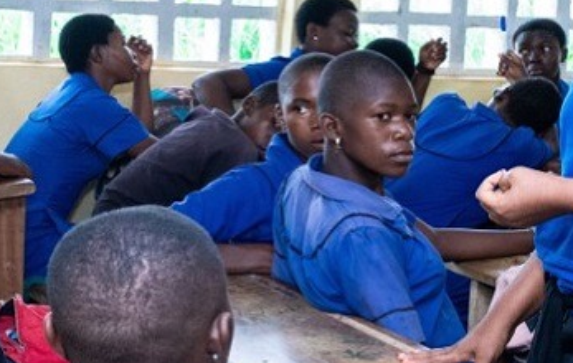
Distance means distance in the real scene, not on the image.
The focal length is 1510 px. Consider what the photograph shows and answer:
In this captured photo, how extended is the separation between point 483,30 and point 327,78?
4.21 m

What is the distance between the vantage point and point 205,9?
267 inches

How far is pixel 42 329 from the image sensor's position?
110 inches

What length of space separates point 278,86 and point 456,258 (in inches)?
33.3

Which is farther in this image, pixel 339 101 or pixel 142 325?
pixel 339 101

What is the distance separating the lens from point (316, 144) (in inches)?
143

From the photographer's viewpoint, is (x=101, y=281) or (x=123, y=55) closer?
(x=101, y=281)

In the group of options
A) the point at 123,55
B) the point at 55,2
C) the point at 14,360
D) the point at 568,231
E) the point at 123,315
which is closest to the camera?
the point at 123,315

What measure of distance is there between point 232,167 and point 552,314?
207 cm

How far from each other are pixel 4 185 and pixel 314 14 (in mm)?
2230

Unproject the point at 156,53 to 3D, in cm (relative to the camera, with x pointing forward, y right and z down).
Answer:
(672, -58, -57)

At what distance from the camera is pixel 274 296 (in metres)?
2.93

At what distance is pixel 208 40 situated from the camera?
268 inches

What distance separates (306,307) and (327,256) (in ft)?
0.35

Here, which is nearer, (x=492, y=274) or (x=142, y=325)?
(x=142, y=325)

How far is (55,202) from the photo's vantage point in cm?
479

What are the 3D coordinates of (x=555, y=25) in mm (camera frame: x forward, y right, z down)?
(6462, 1160, -673)

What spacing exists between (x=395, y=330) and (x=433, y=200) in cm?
153

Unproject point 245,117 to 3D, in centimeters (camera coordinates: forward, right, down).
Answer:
(441, -12, -19)

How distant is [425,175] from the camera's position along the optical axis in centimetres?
418

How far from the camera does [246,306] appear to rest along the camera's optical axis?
2826mm

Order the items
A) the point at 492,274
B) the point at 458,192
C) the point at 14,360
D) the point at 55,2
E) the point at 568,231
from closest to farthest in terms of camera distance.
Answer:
the point at 568,231
the point at 14,360
the point at 492,274
the point at 458,192
the point at 55,2

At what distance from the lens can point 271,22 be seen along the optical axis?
6862 mm
